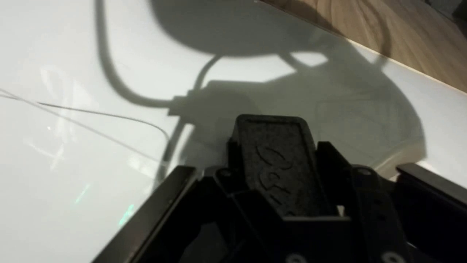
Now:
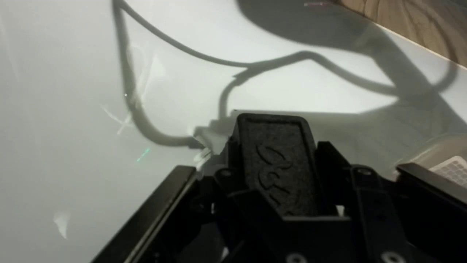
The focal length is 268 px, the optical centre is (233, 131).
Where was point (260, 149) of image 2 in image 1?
moved
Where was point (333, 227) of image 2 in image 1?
on the gripper
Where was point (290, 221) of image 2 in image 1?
on the gripper
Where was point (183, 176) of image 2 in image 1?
on the gripper
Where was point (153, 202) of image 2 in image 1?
on the gripper
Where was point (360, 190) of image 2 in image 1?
on the gripper
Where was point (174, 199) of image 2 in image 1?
on the gripper
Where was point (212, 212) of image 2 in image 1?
on the gripper
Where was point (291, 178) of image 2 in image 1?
moved
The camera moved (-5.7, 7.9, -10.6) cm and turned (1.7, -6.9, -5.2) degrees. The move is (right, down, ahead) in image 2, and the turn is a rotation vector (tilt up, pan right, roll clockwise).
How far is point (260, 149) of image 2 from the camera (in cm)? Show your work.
Match in image 1: it moved, so can't triangulate
Depth by eye ≈ 15.7 cm
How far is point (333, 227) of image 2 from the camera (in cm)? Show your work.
Match in image 1: it moves with the camera, so can't triangulate
Depth by eye ≈ 9.3 cm
